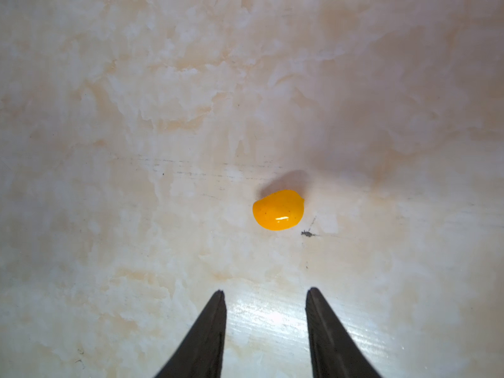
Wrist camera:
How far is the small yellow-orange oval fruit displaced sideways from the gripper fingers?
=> Right: 7mm
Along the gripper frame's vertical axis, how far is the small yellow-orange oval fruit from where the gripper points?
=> Up: 7mm
